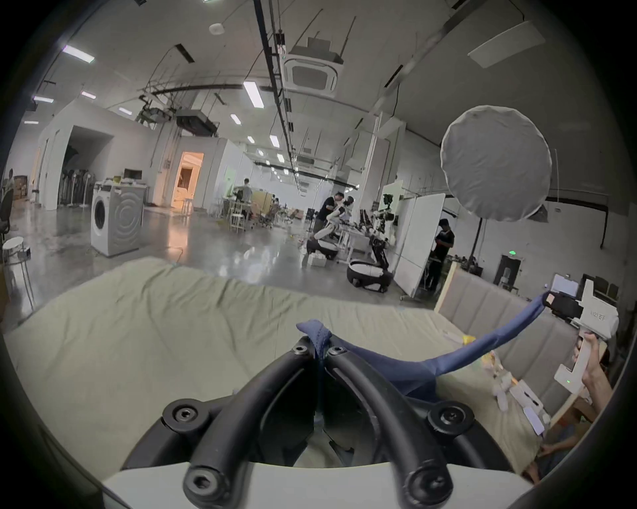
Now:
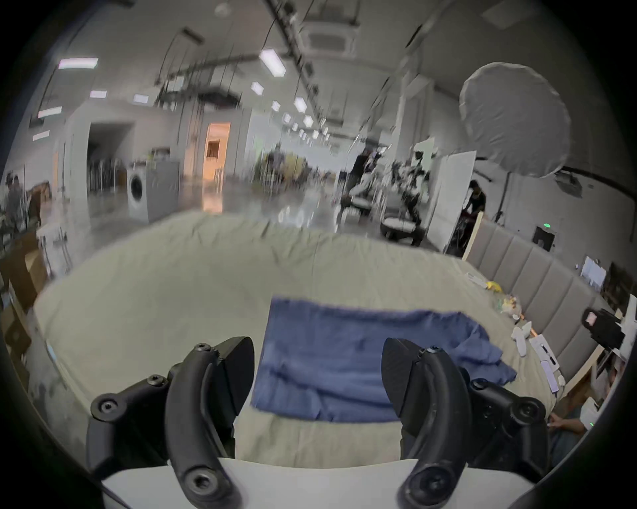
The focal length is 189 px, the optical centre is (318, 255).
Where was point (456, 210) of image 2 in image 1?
[424, 254]
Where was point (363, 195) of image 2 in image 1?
[329, 236]
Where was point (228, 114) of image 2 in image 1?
[203, 142]
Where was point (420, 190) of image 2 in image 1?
[388, 234]
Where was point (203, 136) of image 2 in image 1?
[176, 163]
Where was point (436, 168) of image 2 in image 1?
[404, 210]
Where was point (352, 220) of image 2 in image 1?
[318, 264]
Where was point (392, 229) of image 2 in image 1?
[359, 274]
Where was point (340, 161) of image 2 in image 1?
[308, 200]
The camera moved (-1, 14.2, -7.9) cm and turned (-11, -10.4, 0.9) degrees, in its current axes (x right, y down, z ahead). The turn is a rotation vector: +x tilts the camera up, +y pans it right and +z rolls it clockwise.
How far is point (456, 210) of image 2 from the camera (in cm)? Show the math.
In image 1: (424, 254)
Lens distortion: too large to triangulate
Estimated depth ≈ 238.1 cm
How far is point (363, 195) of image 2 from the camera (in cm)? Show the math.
In image 1: (329, 236)
Lens distortion: small
Without the rotation = (329, 236) rotated by (11, 10.4, -0.9) degrees = (365, 196)
Disparity in x = 365 − 363 = 2 px, too small to triangulate
Estimated depth ≈ 424.6 cm
